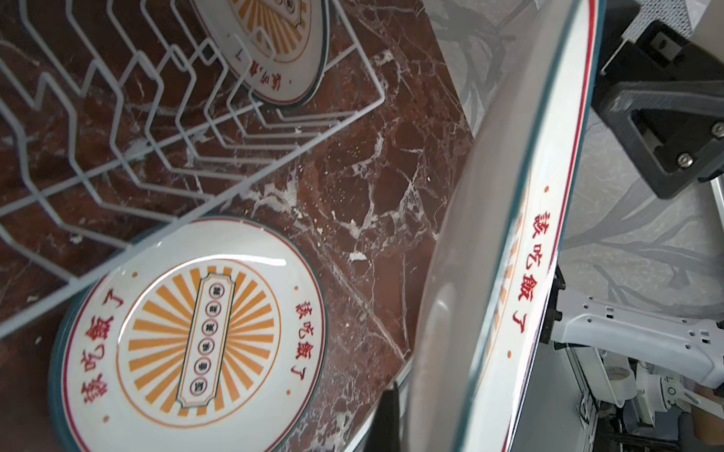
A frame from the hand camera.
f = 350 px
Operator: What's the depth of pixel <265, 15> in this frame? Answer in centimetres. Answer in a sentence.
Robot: From the lens, pixel <265, 15> is about 31.9 centimetres away.
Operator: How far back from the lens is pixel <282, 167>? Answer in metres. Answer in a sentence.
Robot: Along the camera's viewing axis, pixel <282, 167> is 0.409 metres out.
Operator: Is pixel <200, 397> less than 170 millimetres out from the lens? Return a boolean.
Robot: False
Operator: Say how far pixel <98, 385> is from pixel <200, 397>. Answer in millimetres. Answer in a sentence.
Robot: As the crow flies, pixel <98, 385> to pixel <200, 397> is 69 millimetres.
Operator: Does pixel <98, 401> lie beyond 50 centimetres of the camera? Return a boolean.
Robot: False
